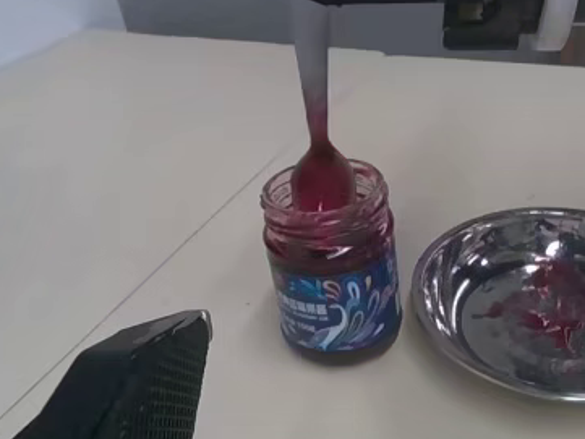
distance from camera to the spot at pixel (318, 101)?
Estimated at 10.2 in.

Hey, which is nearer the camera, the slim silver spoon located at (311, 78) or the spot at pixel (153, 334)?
Pretty sure it's the spot at pixel (153, 334).

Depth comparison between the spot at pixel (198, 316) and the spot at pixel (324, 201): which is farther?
The more distant is the spot at pixel (324, 201).

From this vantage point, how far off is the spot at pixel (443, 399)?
The depth is 10.3 in.

